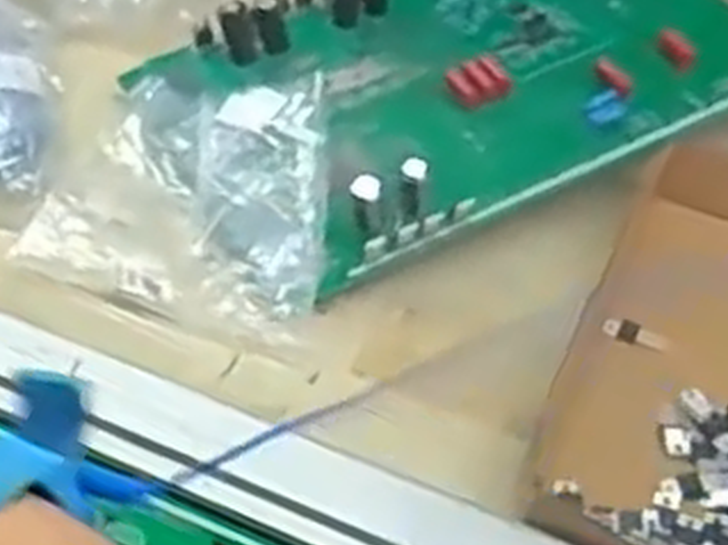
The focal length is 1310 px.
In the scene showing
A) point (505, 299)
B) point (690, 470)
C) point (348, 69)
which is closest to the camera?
point (690, 470)

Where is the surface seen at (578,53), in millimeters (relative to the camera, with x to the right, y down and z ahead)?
(113, -116, 703)

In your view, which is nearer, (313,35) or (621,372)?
(621,372)

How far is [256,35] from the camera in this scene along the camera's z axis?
709mm

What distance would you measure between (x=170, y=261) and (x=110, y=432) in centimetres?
10.8

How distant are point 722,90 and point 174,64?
28.6 cm

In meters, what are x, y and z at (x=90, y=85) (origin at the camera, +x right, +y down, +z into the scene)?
(-0.152, -0.104, 0.713)

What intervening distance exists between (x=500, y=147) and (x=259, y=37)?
0.484 feet

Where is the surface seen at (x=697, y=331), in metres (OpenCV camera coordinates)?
(0.152, 0.027, 0.619)

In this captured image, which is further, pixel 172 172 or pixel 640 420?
pixel 172 172

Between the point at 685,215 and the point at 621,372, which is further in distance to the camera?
the point at 685,215

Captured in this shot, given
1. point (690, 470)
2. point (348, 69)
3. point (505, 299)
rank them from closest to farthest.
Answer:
point (690, 470)
point (505, 299)
point (348, 69)

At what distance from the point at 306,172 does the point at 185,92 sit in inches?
4.16

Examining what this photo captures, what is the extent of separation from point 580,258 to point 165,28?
0.278 meters

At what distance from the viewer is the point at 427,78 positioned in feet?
2.257

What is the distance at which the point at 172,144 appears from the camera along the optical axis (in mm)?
662

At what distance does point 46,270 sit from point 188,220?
0.238ft

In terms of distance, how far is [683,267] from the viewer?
646 mm

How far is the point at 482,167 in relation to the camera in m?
0.660

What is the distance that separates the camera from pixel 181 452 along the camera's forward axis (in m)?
0.524

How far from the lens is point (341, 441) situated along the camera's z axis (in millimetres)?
549

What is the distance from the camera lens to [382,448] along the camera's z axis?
0.549 m

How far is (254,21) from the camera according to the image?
708 mm
